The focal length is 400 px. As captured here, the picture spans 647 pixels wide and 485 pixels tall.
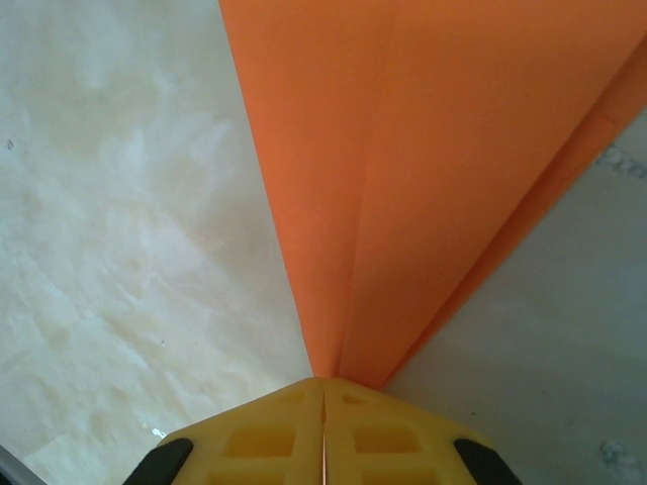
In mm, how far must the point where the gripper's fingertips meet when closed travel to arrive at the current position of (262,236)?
41

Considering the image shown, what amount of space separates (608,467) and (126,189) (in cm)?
13.1

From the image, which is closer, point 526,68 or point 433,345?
point 526,68

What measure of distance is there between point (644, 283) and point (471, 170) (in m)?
0.03

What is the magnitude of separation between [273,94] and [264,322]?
5.6 cm

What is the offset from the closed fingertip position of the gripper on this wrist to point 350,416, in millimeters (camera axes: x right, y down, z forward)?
(4, -5, -23)

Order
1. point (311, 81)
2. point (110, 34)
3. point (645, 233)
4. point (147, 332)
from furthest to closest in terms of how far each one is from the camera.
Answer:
point (147, 332) > point (110, 34) > point (311, 81) > point (645, 233)

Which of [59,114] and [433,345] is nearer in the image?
[433,345]

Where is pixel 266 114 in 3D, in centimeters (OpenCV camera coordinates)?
(-1.3, -2.9, 8.7)

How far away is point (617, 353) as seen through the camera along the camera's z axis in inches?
2.59

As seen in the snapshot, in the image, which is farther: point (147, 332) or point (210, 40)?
point (147, 332)

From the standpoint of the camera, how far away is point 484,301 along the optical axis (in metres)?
0.07

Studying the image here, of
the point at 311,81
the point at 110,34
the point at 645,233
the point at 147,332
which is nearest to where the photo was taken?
the point at 645,233

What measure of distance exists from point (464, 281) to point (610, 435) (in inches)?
1.43

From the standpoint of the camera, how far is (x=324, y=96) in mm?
80

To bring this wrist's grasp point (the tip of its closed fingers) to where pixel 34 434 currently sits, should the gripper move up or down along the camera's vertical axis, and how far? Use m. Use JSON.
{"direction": "down", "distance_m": 0.059}

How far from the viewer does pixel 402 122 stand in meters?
0.07

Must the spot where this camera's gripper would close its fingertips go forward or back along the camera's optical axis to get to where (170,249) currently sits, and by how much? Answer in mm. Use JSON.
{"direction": "forward", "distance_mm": 21}

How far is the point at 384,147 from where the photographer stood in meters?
0.08

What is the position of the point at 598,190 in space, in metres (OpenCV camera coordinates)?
(0.043, -0.009, 0.062)

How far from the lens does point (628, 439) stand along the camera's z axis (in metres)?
0.07

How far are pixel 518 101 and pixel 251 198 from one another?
0.06m

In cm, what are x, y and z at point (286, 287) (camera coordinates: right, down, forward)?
(-0.9, 1.0, 9.7)

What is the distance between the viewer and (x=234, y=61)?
3.47 inches

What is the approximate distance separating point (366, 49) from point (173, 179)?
0.202 ft

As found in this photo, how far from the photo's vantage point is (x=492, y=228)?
0.228ft

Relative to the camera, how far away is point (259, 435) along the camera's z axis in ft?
0.23
